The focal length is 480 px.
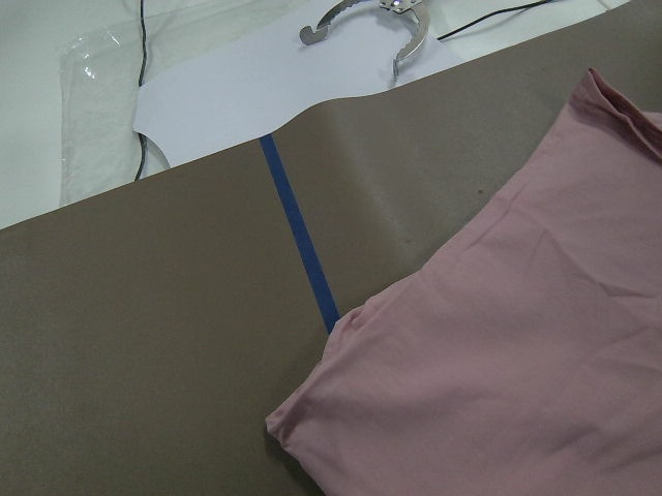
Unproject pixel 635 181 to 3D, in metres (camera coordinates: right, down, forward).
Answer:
(0.192, -0.044, 0.303)

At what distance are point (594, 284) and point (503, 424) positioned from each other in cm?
9.8

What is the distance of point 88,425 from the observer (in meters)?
0.278

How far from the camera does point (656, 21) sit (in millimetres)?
371

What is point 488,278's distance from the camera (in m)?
0.286

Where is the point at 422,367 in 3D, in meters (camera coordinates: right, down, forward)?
(0.050, 0.064, 0.266)

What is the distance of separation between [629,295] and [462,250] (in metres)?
0.094

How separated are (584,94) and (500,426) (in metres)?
0.245

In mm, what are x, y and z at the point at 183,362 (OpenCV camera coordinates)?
(-89, 67, 289)

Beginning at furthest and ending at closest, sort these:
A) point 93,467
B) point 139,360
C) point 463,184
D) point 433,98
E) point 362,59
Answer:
point 362,59, point 433,98, point 463,184, point 139,360, point 93,467

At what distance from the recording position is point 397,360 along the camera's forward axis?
270 mm

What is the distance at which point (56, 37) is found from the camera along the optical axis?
2.194 feet

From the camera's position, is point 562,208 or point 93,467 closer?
point 93,467

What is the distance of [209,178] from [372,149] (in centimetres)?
12.2

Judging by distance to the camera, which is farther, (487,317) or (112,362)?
(112,362)

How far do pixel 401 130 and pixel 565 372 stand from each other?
19.6 centimetres

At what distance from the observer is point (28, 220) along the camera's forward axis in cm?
36.2

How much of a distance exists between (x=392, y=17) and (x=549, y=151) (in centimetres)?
33.4

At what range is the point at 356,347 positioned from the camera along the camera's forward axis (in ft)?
0.899

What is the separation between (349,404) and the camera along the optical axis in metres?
0.261

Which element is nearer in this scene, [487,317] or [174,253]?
[487,317]

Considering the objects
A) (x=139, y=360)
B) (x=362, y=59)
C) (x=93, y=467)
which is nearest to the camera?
(x=93, y=467)

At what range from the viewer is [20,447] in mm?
277
